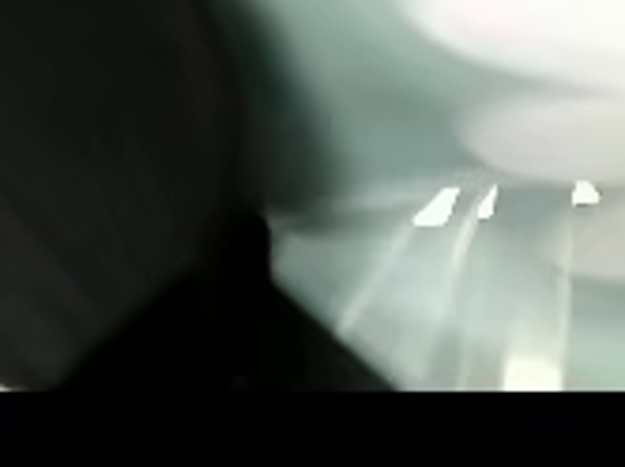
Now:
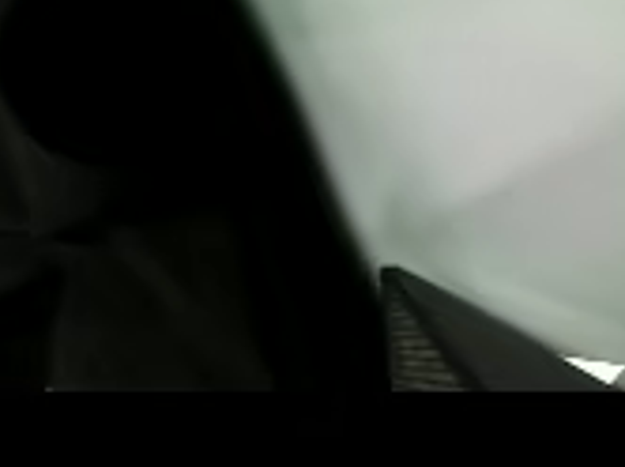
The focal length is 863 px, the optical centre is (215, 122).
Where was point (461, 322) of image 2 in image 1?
on the gripper
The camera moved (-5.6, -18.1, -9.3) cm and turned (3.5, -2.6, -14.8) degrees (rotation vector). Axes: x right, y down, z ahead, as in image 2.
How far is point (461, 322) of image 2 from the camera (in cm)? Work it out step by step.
In image 1: it moves with the camera, so can't triangulate
Depth by eye ≈ 16.0 cm
